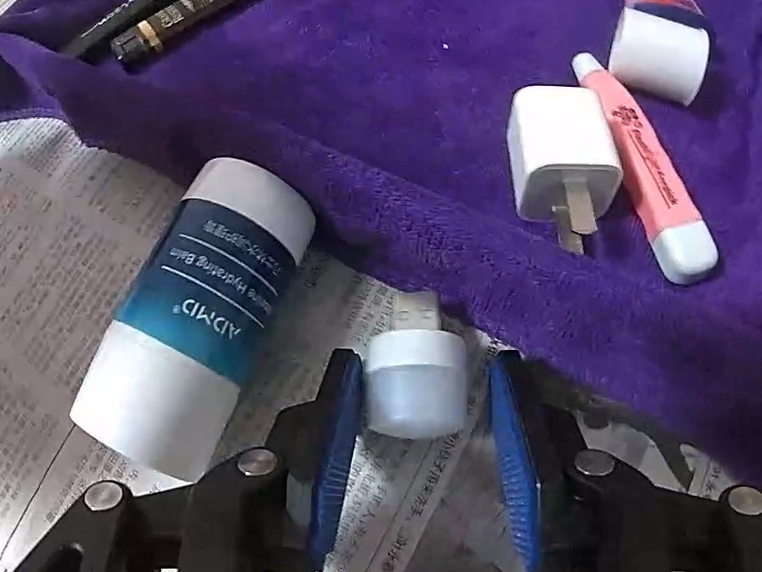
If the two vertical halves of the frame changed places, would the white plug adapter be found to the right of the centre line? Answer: No.
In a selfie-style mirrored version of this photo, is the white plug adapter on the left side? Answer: Yes.
